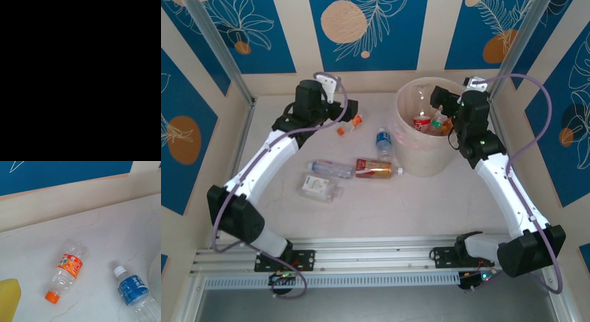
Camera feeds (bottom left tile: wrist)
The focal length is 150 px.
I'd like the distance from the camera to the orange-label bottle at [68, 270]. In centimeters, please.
35.2 centimeters
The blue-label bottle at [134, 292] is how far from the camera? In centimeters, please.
33.2 centimeters
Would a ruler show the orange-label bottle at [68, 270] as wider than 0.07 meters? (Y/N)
N
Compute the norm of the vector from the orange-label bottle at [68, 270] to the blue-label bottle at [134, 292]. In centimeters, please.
15.6 centimeters
